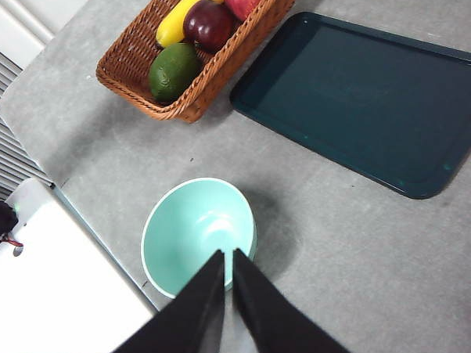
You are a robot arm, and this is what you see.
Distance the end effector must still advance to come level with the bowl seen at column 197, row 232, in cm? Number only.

24.0

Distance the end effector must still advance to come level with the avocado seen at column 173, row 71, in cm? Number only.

37.8

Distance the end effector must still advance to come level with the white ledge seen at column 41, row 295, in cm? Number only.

26.3

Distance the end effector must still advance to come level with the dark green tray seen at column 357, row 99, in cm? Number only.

28.9

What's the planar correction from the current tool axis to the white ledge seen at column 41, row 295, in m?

0.238 left; 0.234 down

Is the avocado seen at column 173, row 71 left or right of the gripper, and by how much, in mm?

70 left

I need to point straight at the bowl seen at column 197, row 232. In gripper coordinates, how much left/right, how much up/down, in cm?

3.3 left; 13.0 down

